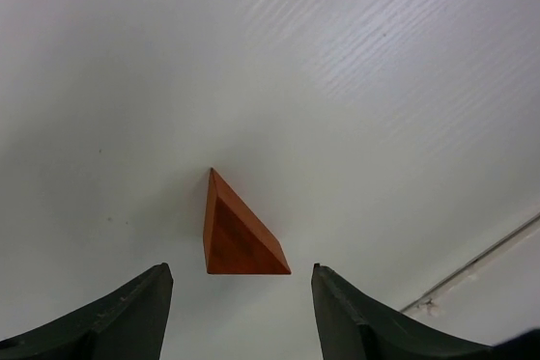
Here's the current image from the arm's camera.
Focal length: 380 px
Query: To place the metal rail at x=485, y=257 at the wedge at x=236, y=230, which direction across the image would it travel, left or right?
Result: left
Query: compared to the metal rail at x=485, y=257, is the wedge at x=236, y=230 farther from or closer to the camera?
Result: closer
